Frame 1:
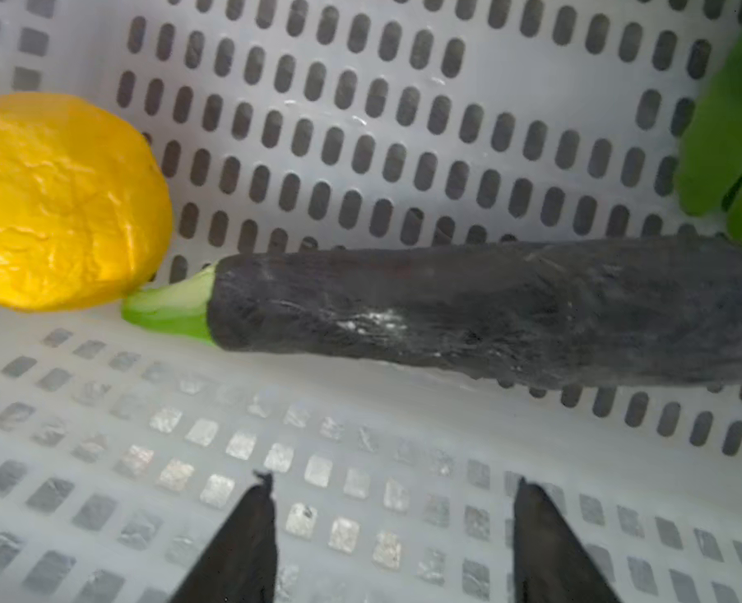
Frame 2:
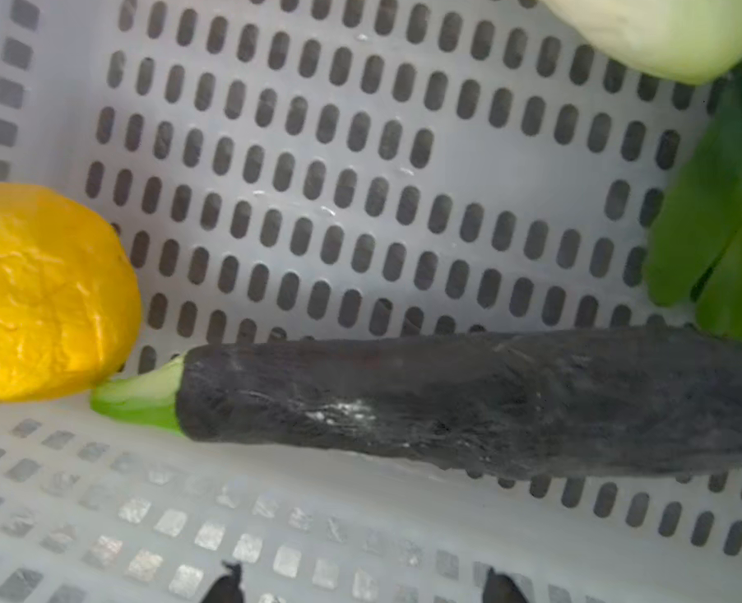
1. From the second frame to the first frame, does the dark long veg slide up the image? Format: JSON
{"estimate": "yes"}
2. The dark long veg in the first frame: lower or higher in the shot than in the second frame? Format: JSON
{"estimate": "higher"}
